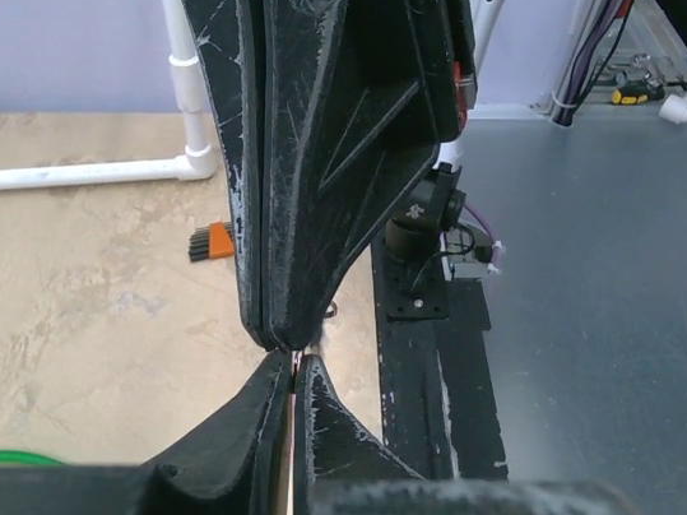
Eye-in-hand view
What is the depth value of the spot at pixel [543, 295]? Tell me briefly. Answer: From the lens, the spot at pixel [543, 295] is about 631 millimetres away.
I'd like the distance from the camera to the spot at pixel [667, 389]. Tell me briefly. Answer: The spot at pixel [667, 389] has a depth from the camera of 562 millimetres.
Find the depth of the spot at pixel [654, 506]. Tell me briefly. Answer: From where the picture was taken, the spot at pixel [654, 506] is about 487 millimetres away.
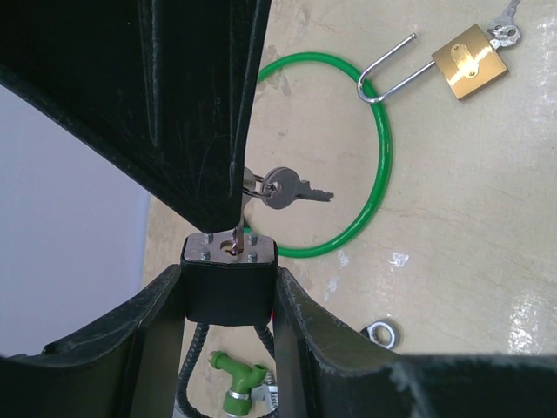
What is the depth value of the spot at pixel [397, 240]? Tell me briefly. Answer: From the lens, the spot at pixel [397, 240] is about 417 millimetres away.
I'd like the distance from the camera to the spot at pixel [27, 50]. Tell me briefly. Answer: The spot at pixel [27, 50] has a depth from the camera of 69 millimetres.
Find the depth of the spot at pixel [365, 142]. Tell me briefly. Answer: From where the picture was taken, the spot at pixel [365, 142] is about 446 millimetres away.
